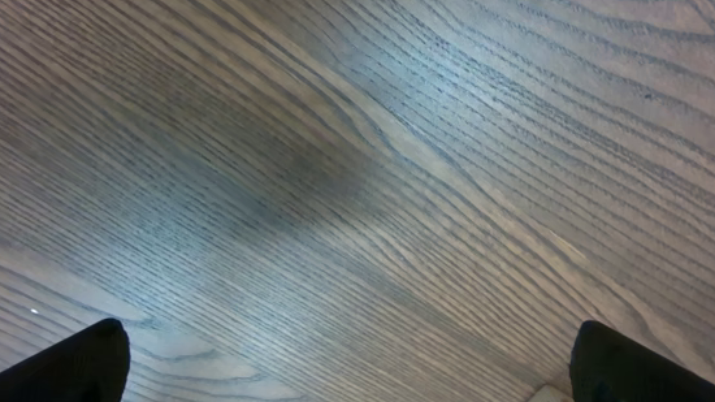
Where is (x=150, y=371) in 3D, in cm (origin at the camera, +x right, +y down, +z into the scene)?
(-11.9, 9.7, 23.7)

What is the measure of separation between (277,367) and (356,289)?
6.8cm

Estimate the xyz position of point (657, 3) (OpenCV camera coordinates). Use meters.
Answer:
(0.139, -0.092, 0.197)

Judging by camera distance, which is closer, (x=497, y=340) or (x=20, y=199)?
(x=20, y=199)

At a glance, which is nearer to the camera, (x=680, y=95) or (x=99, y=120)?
(x=99, y=120)

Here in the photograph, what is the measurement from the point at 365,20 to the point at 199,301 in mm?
166

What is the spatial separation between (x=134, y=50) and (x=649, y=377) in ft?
0.678

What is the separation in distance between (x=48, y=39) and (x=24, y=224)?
0.091 m

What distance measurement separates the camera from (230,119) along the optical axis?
195mm

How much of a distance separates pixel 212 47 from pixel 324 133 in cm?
6.3

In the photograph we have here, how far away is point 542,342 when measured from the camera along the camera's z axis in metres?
0.257

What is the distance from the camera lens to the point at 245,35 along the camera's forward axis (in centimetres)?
18.4

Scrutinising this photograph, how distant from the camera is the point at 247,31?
18.4cm

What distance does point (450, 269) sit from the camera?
0.766 ft

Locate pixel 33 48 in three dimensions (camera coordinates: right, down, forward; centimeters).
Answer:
(-14.1, -6.6, 17.6)

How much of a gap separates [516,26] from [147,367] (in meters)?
0.264

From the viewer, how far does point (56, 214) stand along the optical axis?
201 mm

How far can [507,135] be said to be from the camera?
211 mm

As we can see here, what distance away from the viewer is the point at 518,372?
26.3 centimetres

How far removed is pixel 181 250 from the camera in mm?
214

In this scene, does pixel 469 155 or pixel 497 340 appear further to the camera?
pixel 497 340
